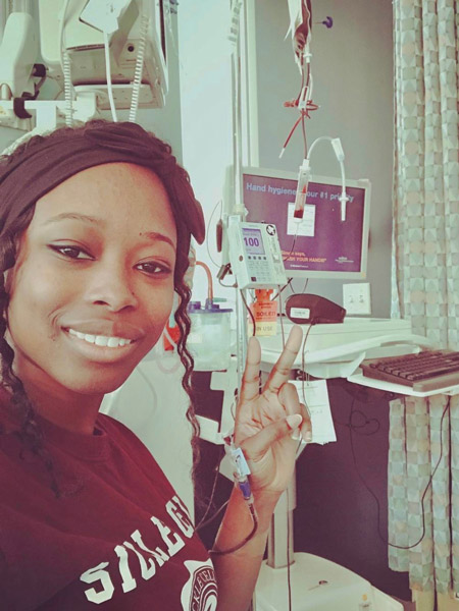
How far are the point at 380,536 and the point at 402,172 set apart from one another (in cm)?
131

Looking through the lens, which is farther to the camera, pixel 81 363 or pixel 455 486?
pixel 455 486

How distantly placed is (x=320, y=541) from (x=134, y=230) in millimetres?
1595

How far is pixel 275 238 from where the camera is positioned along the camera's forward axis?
847 mm

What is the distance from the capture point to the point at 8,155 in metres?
0.52

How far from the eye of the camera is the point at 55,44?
65 centimetres

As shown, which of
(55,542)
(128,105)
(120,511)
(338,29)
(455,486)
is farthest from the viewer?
(338,29)

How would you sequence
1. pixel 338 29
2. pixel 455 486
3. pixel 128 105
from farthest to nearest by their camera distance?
pixel 338 29
pixel 455 486
pixel 128 105

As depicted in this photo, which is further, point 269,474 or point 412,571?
point 412,571

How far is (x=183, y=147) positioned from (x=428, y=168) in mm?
1154

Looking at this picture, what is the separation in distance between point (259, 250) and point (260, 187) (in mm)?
568

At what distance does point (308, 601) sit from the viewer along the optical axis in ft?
3.93

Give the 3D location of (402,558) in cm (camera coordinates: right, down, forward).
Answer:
(58, 85, 163)

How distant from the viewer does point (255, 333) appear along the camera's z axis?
84 centimetres

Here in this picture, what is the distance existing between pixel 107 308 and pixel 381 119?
5.75 feet

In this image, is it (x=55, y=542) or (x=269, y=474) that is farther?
(x=269, y=474)

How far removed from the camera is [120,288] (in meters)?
0.51

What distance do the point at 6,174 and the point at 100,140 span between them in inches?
4.1

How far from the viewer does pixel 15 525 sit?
1.39 feet

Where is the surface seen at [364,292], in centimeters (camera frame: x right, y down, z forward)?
(53, -5, 189)

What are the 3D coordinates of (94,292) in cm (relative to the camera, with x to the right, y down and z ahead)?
(-14, -1, 50)

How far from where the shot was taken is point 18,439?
463 millimetres

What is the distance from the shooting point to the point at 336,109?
189 cm
